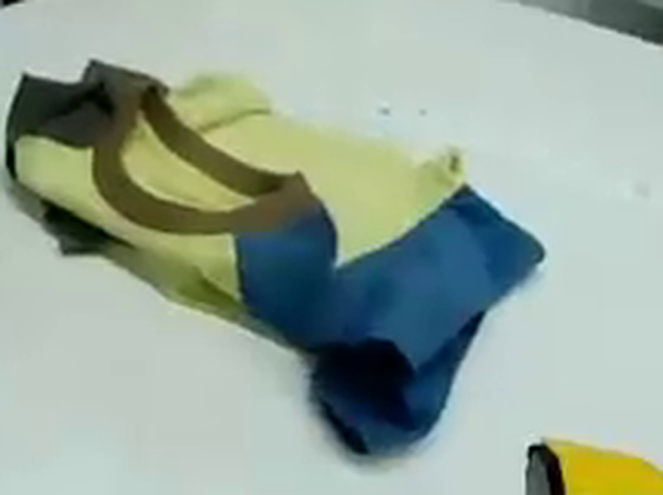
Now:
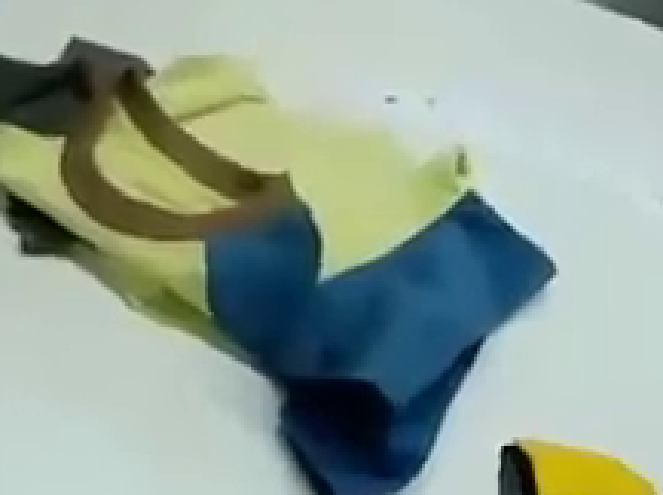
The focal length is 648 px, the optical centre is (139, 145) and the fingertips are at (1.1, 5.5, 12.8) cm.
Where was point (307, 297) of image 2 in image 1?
[327, 281]
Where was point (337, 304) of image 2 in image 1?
[353, 285]
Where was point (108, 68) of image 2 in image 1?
[130, 86]
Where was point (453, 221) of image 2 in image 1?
[450, 211]
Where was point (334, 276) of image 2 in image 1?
[350, 261]
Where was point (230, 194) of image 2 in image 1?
[250, 193]
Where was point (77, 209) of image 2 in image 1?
[112, 211]
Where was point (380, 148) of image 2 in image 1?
[381, 151]
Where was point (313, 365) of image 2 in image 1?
[336, 336]
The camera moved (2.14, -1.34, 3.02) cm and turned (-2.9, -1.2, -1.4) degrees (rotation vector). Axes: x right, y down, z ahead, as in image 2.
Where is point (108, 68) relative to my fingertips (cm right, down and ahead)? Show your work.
Same point in image 1: (130, 86)
Lens distortion: small
Without the rotation = (130, 86) rotated by (2.9, 1.2, 1.4) degrees = (145, 53)
Shift in x = 145 − 108 = 37 px
Pixels from centre = 145 − 139 = 6 px
Depth = (focal length × move right − pixels from centre × move ahead) / shift = (648 × 2.14 − 6 × 3.02) / 37 = (1386.72 − 18.12) / 37 = 1368.6 / 37 = 37.0 cm
Right of the camera = (x − centre x) × depth / focal length = (108 − 139) × 37.0 / 648 = -1.8 cm
Down from the camera = (y − centre y) × depth / focal length = (68 − 145) × 37.0 / 648 = -4.4 cm
From the fingertips = (right, down, depth) − fingertips = (-1.8, -4.4, 37.0) − (1.1, 5.5, 12.8) = (-2.9, -9.9, 24.2) cm
Between the fingers? no
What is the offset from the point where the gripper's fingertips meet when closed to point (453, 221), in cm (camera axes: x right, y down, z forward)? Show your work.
Same point in image 1: (450, 211)
Lens distortion: large, but it mostly cancels out here
Without the rotation = (450, 211) rotated by (2.9, 1.2, 1.4) degrees = (464, 186)
Shift in y = 186 − 221 = -35 px
Pixels from centre = 186 − 145 = 41 px
Depth = (focal length × move down − pixels from centre × move ahead) / shift = (648 × (-1.34) − 41 × 3.02) / (-35) = (-868.32 − 123.82) / (-35) = -992.14 / (-35) = 28.3 cm
Right of the camera ≈ 15.1 cm
Down from the camera ≈ 3.7 cm
From the fingertips = (right, down, depth) − fingertips = (15.1, 3.7, 28.3) − (1.1, 5.5, 12.8) = (14.0, -1.8, 15.5) cm
Between the fingers? no
